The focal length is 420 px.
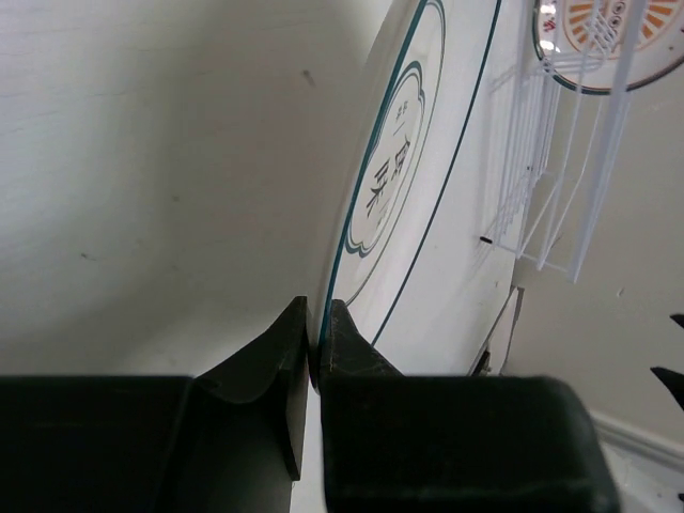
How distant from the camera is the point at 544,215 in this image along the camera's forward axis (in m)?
0.811

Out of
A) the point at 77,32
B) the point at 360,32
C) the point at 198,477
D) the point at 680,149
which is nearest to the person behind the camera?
the point at 198,477

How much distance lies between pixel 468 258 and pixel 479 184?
94 millimetres

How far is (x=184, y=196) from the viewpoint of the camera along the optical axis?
0.514 ft

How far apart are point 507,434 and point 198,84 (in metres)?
0.154

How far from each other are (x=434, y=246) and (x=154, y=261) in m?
0.299

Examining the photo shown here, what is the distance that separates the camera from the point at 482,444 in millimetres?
31

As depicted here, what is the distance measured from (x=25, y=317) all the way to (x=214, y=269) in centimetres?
7.1

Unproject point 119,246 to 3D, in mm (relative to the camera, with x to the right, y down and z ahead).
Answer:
(-72, -5, 140)

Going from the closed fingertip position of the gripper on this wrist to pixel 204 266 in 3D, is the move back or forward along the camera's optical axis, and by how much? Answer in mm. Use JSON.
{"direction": "forward", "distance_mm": 24}

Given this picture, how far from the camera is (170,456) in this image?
3.6 centimetres

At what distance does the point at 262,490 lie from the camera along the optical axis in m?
0.071

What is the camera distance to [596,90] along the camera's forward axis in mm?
464

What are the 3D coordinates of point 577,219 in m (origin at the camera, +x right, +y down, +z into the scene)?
(0.457, -0.077, 0.782)

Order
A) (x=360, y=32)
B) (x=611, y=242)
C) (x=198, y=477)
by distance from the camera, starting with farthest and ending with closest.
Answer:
1. (x=611, y=242)
2. (x=360, y=32)
3. (x=198, y=477)

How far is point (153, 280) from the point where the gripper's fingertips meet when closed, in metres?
0.062

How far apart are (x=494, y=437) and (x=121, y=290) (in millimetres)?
142

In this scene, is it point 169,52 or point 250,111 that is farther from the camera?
point 250,111

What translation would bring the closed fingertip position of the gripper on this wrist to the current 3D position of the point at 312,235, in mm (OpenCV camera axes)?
(-6, -30, 83)

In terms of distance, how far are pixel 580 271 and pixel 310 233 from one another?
2.566ft

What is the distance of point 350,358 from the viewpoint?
9.0cm

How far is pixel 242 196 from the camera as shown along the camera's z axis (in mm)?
181

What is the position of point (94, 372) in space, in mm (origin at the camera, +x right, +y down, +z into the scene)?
(-83, 39, 144)

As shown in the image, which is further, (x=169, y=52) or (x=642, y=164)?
(x=642, y=164)

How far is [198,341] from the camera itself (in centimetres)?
18.1

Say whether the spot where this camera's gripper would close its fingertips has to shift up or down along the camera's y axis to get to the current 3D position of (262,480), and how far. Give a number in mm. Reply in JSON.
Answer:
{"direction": "down", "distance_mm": 19}
